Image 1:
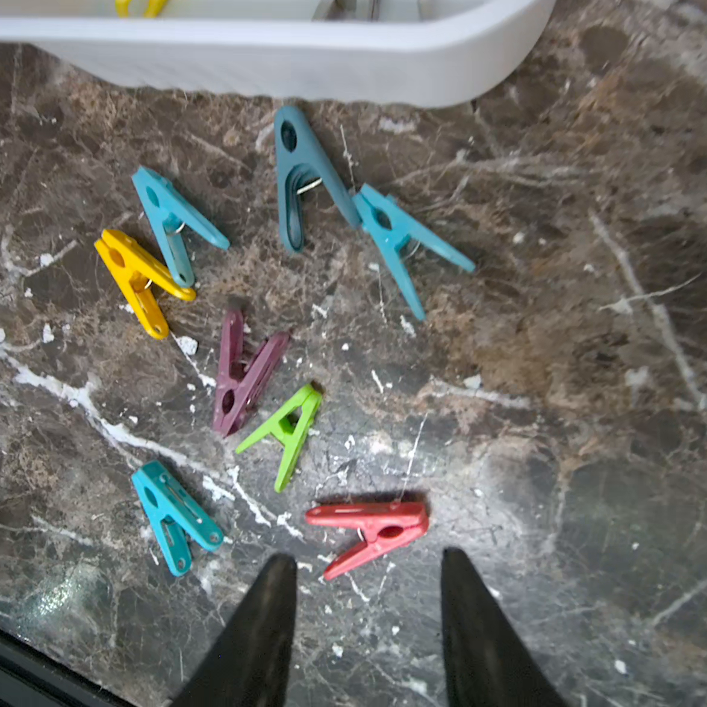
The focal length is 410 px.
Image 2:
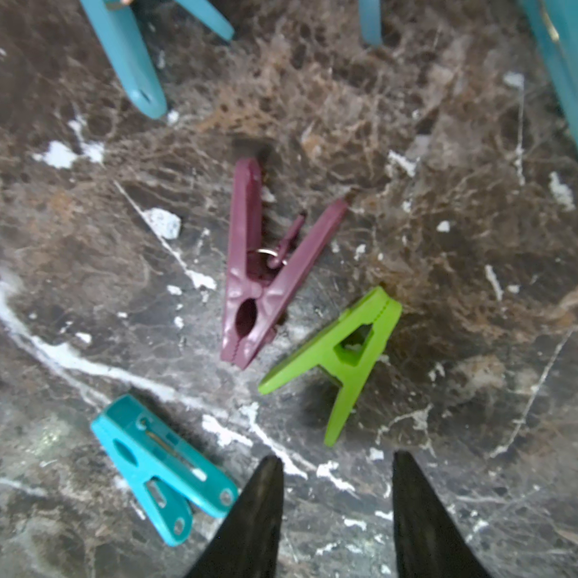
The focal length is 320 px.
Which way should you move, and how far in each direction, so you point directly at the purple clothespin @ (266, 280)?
left: 21 millimetres / up: 48 millimetres
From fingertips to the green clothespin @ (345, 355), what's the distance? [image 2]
32 millimetres
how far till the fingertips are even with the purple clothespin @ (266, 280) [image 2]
21 millimetres
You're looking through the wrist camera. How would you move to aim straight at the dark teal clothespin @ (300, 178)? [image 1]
left: 30 millimetres / up: 69 millimetres
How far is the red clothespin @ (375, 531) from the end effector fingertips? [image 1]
86 millimetres
